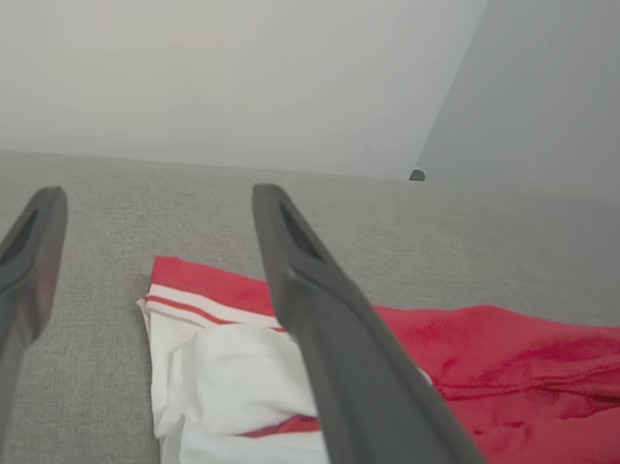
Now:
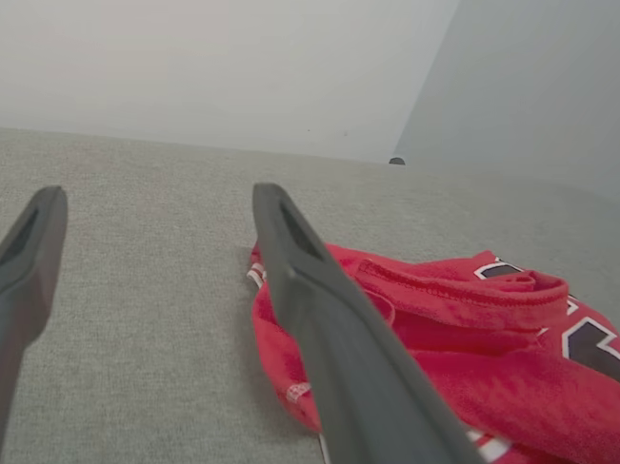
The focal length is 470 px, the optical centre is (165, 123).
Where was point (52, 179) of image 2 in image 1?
[92, 209]
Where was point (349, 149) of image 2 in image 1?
[370, 164]
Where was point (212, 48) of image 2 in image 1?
[235, 66]
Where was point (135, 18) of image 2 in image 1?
[158, 39]
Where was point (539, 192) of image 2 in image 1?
[567, 209]
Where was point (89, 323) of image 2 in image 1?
[147, 364]
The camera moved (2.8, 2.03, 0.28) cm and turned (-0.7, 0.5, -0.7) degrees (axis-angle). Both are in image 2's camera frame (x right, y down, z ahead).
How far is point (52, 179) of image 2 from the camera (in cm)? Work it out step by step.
In image 1: (92, 209)
Lens distortion: small
Corrected for the turn = (92, 209) rotated by (0.7, -0.5, 0.7) degrees = (87, 202)
Disparity in x = 87 - 52 = 35 px
Pixels from centre = 87 - 165 = -78 px
Depth = (focal length * move right - pixels from centre * move ahead) / disparity = (470 * 2.8 - (-78) * 0.28) / 35 = (1316 - (-21.84)) / 35 = 1337.84 / 35 = 38.2 cm
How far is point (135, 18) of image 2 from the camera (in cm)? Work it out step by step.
In image 1: (158, 39)
Lens distortion: small
Corrected for the turn = (158, 39) rotated by (0.7, -0.5, 0.7) degrees = (155, 33)
Disparity in x = 155 - 135 = 20 px
Pixels from centre = 155 - 165 = -10 px
Depth = (focal length * move right - pixels from centre * move ahead) / disparity = (470 * 2.8 - (-10) * 0.28) / 20 = (1316 - (-2.8)) / 20 = 1318.8 / 20 = 65.9 cm
